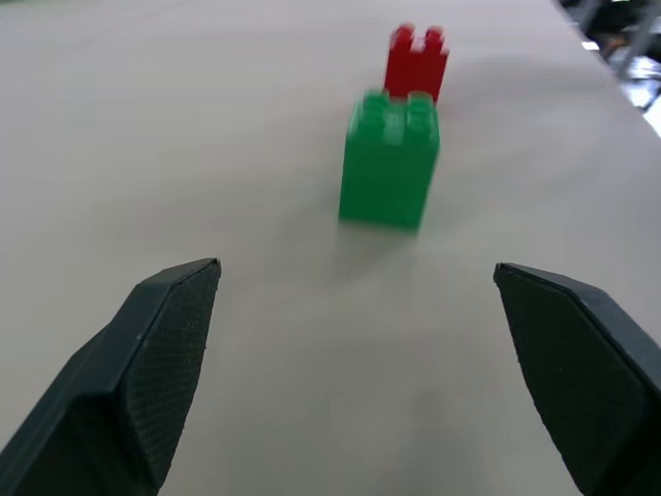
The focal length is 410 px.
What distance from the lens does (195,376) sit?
0.275ft

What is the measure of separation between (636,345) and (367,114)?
0.121 m

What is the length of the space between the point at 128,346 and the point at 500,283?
0.270 feet

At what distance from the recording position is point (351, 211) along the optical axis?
17.2cm

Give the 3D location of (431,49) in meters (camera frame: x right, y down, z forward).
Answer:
(0.057, -0.114, 0.230)

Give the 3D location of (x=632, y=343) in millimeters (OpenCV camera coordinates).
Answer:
(47, 15, 63)

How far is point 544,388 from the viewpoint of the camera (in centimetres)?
7.9

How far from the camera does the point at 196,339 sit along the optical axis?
0.084m

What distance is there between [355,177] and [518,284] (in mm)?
85

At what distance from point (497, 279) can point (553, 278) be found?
2.1 centimetres

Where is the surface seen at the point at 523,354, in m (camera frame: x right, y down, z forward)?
(0.042, 0.023, 0.088)

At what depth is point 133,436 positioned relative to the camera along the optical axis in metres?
0.060

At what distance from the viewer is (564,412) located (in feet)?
0.237

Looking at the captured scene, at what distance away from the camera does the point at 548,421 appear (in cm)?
7.7

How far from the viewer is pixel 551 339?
7.8 cm

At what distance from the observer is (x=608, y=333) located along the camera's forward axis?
0.211 feet
